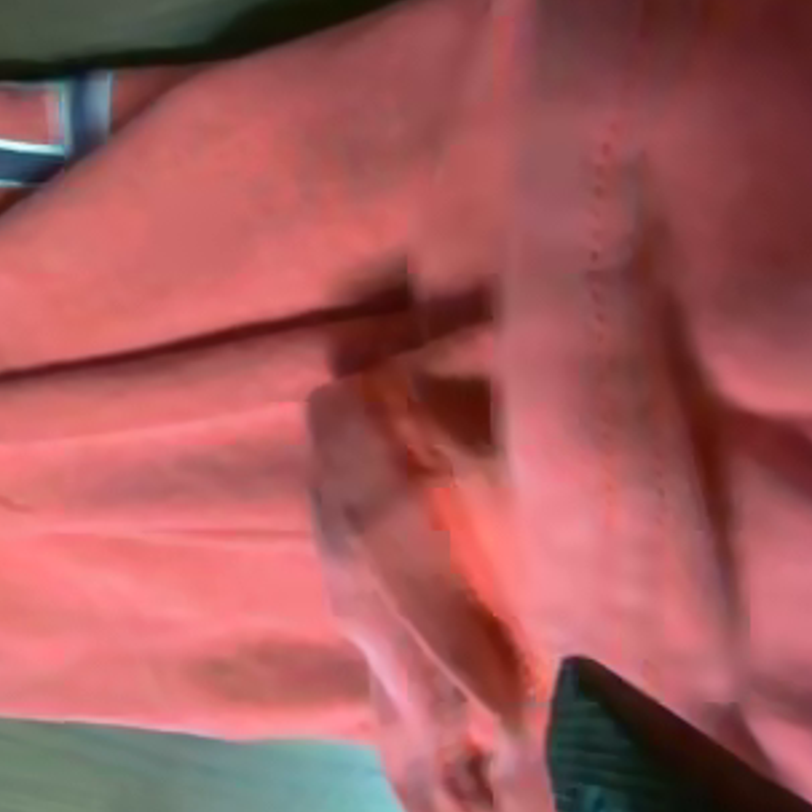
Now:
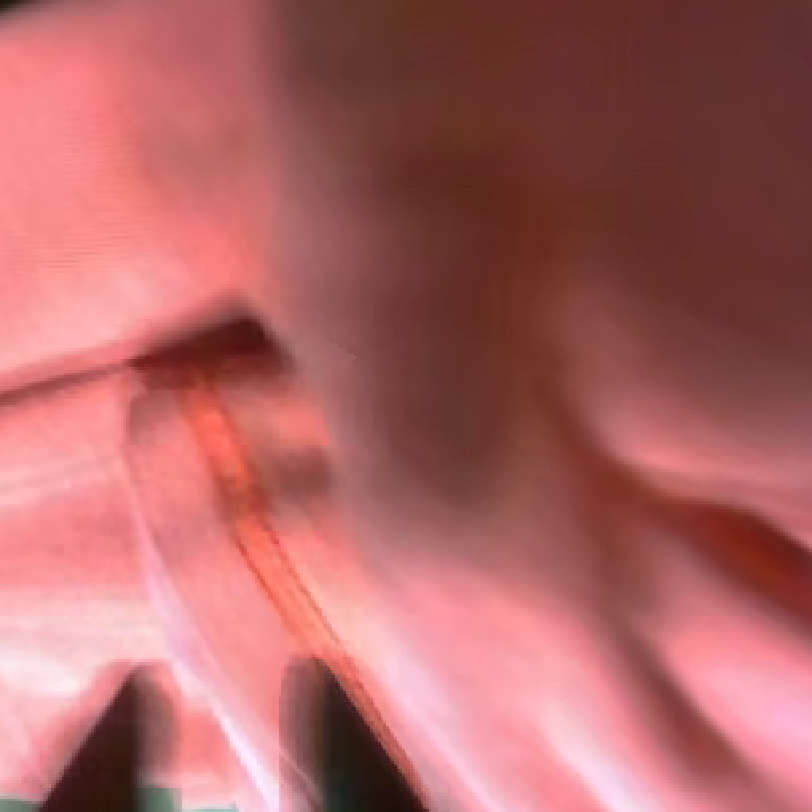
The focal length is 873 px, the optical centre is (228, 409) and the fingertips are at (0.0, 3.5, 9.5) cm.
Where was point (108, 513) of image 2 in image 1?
[281, 443]
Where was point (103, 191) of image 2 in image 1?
[318, 178]
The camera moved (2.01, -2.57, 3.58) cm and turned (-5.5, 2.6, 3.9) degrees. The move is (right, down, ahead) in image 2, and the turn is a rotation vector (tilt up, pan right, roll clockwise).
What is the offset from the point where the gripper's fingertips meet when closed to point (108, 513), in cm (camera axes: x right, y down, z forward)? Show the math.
In image 1: (281, 443)
Lens distortion: small
Corrected for the turn = (281, 443) rotated by (5.5, -2.6, -3.9) degrees = (241, 357)
Parallax in y = 357 - 513 = -156 px
Pixels from centre = 357 - 409 = -52 px
Depth = (focal length × move down - pixels from centre × move ahead) / parallax = (873 × (-2.57) - (-52) × 3.58) / (-156) = (-2243.61 - (-186.16)) / (-156) = -2057.45 / (-156) = 13.2 cm
Right of the camera = (x - centre x) × depth / focal length = (108 - 228) × 13.2 / 873 = -1.8 cm
Down from the camera = (y - centre y) × depth / focal length = (513 - 409) × 13.2 / 873 = 1.6 cm
From the fingertips = (right, down, depth) - fingertips = (-1.8, 1.6, 13.2) - (0.0, 3.5, 9.5) = (-1.8, -1.9, 3.7) cm
Would closing now pinch that exact spot? no
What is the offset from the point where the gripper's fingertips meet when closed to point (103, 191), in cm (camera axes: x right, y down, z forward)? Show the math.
In image 1: (318, 178)
Lens distortion: small
Corrected for the turn = (318, 178) rotated by (5.5, -2.6, -3.9) degrees = (261, 82)
Parallax in x = 261 - 103 = 158 px
Pixels from centre = 261 - 228 = 33 px
Depth = (focal length × move right - pixels from centre × move ahead) / parallax = (873 × 2.01 - 33 × 3.58) / 158 = (1754.73 - 118.14) / 158 = 1636.59 / 158 = 10.4 cm
Right of the camera = (x - centre x) × depth / focal length = (103 - 228) × 10.4 / 873 = -1.5 cm
Down from the camera = (y - centre y) × depth / focal length = (191 - 409) × 10.4 / 873 = -2.6 cm
From the fingertips = (right, down, depth) - fingertips = (-1.5, -2.6, 10.4) - (0.0, 3.5, 9.5) = (-1.5, -6.1, 0.9) cm
Would closing now pinch that exact spot? no
